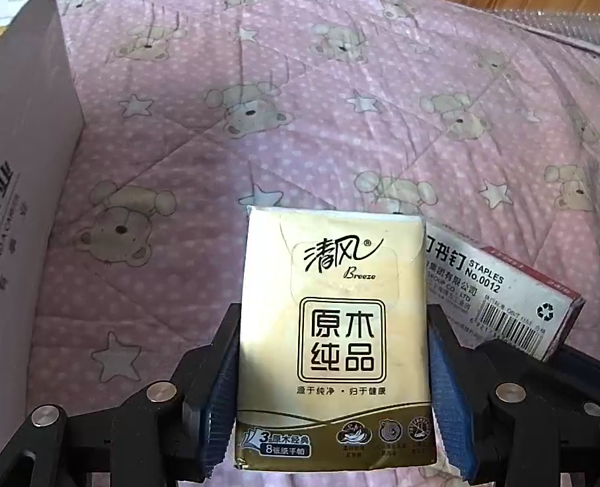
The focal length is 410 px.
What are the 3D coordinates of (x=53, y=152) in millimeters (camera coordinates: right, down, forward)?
(-153, -52, 214)

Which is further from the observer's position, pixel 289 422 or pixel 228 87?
pixel 228 87

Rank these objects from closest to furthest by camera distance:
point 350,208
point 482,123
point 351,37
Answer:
point 350,208
point 482,123
point 351,37

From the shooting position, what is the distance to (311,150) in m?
0.279

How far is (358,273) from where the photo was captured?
0.110 m

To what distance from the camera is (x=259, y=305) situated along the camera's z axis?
0.107 m

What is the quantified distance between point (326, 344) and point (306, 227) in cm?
3.3

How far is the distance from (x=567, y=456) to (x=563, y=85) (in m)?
0.473

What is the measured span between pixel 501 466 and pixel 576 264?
25.8 centimetres

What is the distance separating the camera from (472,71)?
366 mm

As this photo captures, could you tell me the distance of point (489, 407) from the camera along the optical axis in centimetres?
7.4

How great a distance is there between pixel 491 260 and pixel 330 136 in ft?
0.613

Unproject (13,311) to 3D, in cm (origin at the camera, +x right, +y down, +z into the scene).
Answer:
(-14.7, 3.8, 16.9)

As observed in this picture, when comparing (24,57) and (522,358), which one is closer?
(522,358)

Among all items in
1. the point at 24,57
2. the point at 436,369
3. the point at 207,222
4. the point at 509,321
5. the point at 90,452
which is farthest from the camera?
the point at 207,222

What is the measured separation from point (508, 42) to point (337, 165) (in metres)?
0.319

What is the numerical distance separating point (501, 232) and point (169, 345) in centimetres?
23.3

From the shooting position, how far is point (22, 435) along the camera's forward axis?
0.208ft

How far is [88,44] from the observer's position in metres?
0.308

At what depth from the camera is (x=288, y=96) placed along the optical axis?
30.5 centimetres

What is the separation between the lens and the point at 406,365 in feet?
0.336

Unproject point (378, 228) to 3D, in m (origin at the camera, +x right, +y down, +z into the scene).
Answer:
(0.023, -0.004, 0.116)

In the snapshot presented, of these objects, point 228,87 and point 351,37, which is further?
point 351,37
